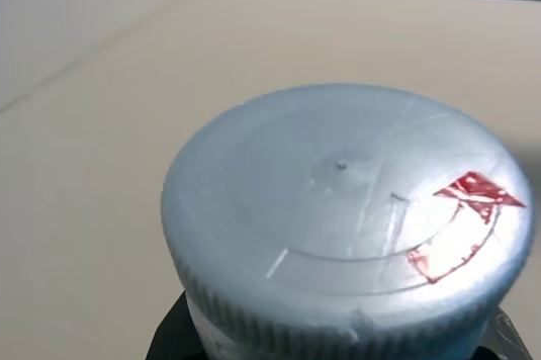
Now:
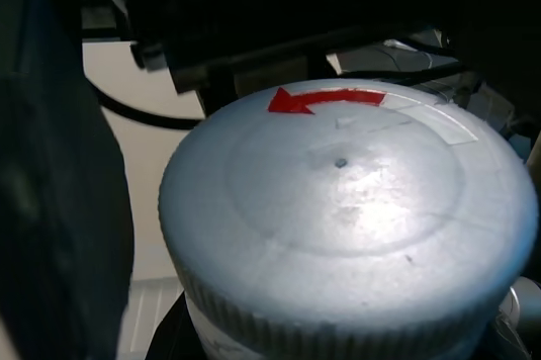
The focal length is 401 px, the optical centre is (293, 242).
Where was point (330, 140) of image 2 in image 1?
moved
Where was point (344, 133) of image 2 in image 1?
moved
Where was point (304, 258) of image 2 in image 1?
moved
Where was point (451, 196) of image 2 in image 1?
moved
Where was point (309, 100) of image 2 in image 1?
moved
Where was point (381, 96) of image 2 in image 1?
moved
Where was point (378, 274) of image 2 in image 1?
moved
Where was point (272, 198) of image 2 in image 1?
moved
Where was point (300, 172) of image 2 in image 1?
moved
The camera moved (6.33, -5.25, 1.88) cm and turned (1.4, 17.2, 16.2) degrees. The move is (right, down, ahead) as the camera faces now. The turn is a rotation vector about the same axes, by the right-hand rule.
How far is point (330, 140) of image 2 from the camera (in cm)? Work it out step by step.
Match in image 1: it moved, so can't triangulate
Depth by eye ≈ 7.0 cm
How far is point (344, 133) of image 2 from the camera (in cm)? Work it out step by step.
Match in image 1: it moved, so can't triangulate
Depth by eye ≈ 7.0 cm
